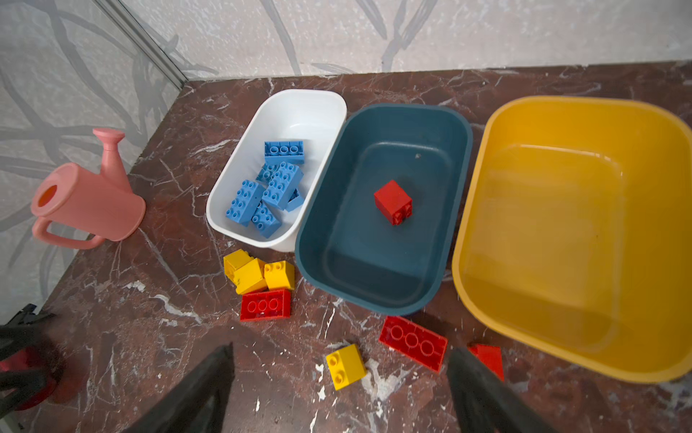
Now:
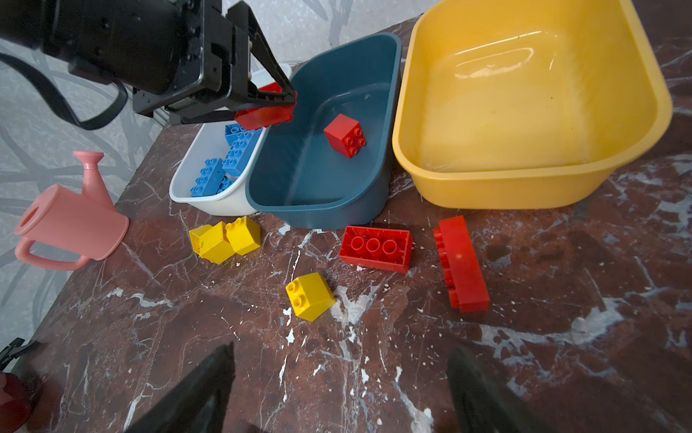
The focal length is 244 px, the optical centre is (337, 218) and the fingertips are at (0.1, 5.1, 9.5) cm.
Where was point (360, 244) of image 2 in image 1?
[400, 334]
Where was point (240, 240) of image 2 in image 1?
[277, 283]
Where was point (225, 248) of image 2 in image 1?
[261, 285]
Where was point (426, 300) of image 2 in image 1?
[449, 400]
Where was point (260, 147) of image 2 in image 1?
[310, 203]
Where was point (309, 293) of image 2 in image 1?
[348, 370]
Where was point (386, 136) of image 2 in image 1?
[448, 256]
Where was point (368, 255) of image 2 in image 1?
[406, 349]
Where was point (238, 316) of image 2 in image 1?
[270, 356]
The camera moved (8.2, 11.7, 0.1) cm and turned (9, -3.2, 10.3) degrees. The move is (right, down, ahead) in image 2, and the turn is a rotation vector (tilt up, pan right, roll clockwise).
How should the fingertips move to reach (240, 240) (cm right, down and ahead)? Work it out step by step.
In image 1: (277, 283)
Lens distortion: small
Corrected for the turn = (277, 283) rotated by (-9, 3.2, -10.3) degrees = (305, 334)
Parallax in y = 334 − 240 = 94 px
Pixels from centre = 334 − 218 = 116 px
Depth = (focal length × move down − pixels from centre × move ahead) ÷ parallax = (244 × 11.7 − 116 × 0.1) ÷ 94 = (2854.8 − 11.6) ÷ 94 = 2843.2 ÷ 94 = 30.2 cm
Right of the camera ≈ -12.1 cm
Down from the camera ≈ 2.6 cm
From the fingertips = (right, down, depth) − fingertips = (-12.1, 2.6, 30.2) − (0.1, 5.1, 9.5) = (-12.2, -2.5, 20.7) cm
Between the fingers? no
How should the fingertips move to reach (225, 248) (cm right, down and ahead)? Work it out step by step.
In image 1: (261, 285)
Lens distortion: small
Corrected for the turn = (261, 285) rotated by (-9, 3.2, -10.3) degrees = (289, 339)
Parallax in y = 339 − 248 = 91 px
Pixels from centre = 339 − 218 = 121 px
Depth = (focal length × move down − pixels from centre × move ahead) ÷ parallax = (244 × 11.7 − 121 × 0.1) ÷ 91 = (2854.8 − 12.1) ÷ 91 = 2842.7 ÷ 91 = 31.2 cm
Right of the camera ≈ -14.3 cm
Down from the camera ≈ 3.6 cm
From the fingertips = (right, down, depth) − fingertips = (-14.3, 3.6, 31.2) − (0.1, 5.1, 9.5) = (-14.4, -1.5, 21.7) cm
Between the fingers? no
